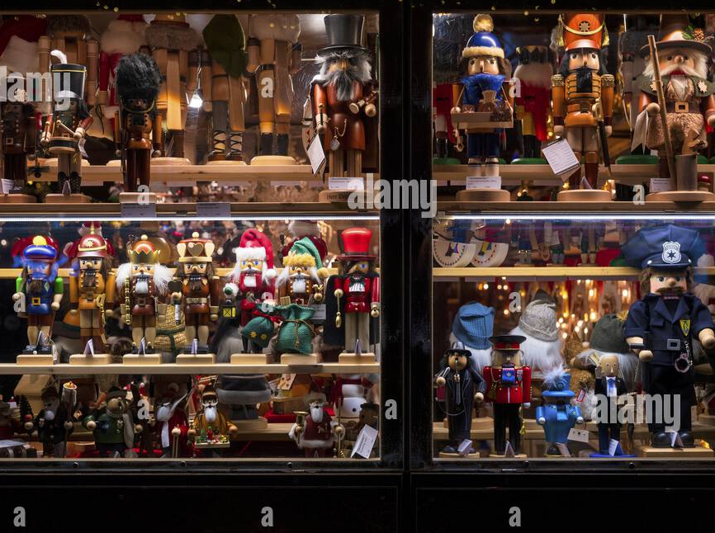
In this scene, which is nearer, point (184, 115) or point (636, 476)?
point (636, 476)

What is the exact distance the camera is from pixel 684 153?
3.59 metres

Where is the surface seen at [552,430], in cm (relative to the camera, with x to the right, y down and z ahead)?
(91, 77, 366)

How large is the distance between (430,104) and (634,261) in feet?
4.16

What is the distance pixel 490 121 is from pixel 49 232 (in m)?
2.17

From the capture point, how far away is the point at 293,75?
3.85m

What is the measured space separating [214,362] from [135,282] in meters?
0.54

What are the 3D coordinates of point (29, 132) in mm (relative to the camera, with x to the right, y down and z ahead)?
(-1545, -634, 3751)

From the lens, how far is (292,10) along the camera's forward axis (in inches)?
132

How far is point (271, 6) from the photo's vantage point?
3334 millimetres

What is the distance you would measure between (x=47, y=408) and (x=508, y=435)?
2.17 metres

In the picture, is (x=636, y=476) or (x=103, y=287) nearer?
(x=636, y=476)

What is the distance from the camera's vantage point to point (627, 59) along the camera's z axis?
12.1ft

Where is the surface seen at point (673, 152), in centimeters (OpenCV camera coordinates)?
(148, -54, 360)

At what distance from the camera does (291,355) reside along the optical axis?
3.76 metres

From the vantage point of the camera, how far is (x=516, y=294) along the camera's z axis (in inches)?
148

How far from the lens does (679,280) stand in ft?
11.9

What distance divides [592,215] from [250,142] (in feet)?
5.53

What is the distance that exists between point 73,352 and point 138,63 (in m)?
1.40

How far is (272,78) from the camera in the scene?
152 inches
